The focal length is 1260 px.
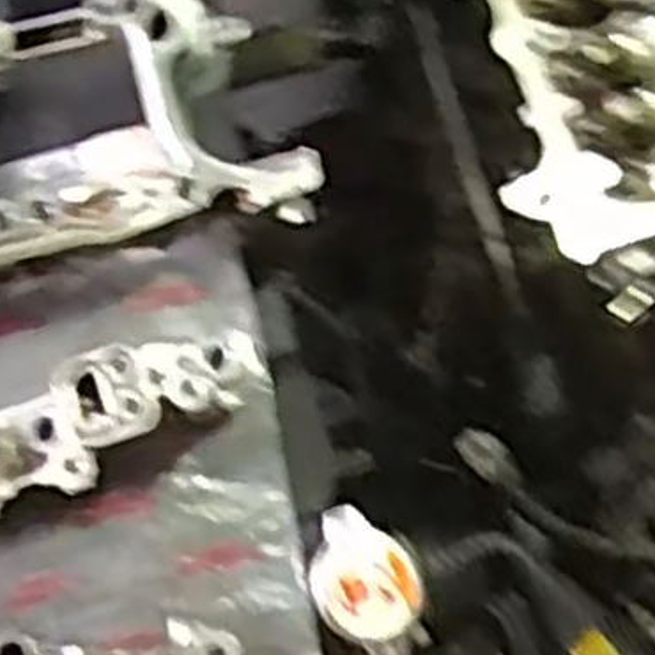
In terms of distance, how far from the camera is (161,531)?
1.720ft

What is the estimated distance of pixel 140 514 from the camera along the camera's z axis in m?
0.524

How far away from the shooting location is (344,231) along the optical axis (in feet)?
3.794

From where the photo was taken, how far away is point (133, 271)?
1.808 feet

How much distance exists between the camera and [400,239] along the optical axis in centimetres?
117.4

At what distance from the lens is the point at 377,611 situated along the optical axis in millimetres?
518

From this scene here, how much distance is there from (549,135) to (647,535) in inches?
8.44

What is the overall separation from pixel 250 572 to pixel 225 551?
13 mm

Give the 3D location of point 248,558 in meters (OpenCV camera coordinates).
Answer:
(-0.033, 0.094, 0.527)

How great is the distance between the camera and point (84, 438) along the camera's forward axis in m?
0.496

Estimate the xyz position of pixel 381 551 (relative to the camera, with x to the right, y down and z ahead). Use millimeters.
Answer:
(20, 89, 520)

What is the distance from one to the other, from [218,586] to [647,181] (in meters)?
0.355

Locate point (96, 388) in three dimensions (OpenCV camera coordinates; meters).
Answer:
(-0.092, 0.024, 0.500)

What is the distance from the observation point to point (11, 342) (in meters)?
0.549

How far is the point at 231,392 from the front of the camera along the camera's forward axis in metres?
0.516

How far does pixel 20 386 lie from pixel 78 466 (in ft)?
0.238

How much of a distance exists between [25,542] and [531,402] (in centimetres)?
35.2

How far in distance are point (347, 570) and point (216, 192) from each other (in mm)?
160
